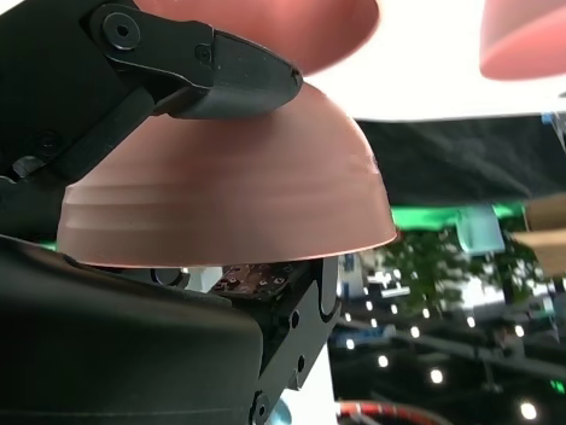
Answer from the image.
Prompt: Give the depth of the held bowl located at (221, 194) relative to the camera. Roughly is fine.
Response: 0.11m.

Prompt: How far away does the surface at (162, 73) sit from the point where this was shot? Roughly is fine.
Response: 0.09m.

Prompt: Work out how far the surface at (163, 198) is from the surface at (87, 82). Roughly is fine.
Response: 0.04m.

